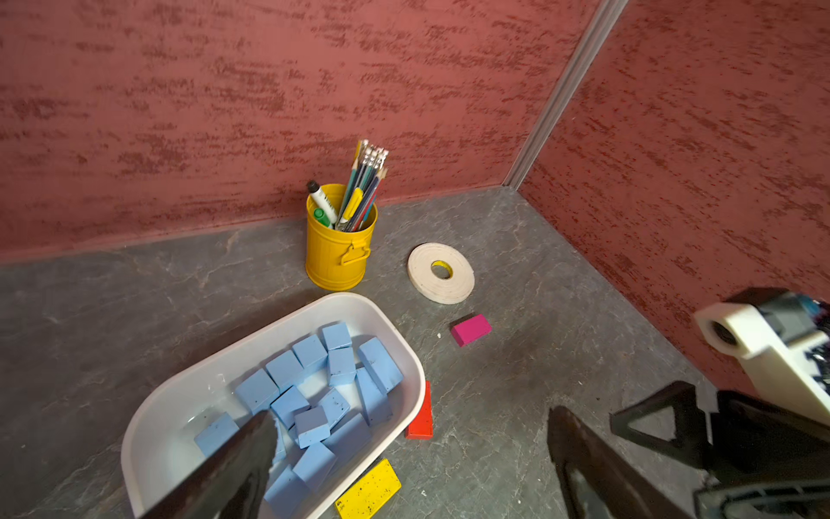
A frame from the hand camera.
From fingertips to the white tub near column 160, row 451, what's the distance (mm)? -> 302 millimeters, roughly.
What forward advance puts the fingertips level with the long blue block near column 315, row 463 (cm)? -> Around 10.2 centimeters to go.
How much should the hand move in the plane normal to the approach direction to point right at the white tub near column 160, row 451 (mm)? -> Move the gripper 226 millimeters left and 175 millimeters down.
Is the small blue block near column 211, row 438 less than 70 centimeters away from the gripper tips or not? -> yes
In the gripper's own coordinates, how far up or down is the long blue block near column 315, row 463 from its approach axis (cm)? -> Move the gripper 20.2 centimeters down.
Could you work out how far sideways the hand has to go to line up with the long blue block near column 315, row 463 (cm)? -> 9.2 centimeters left, roughly.
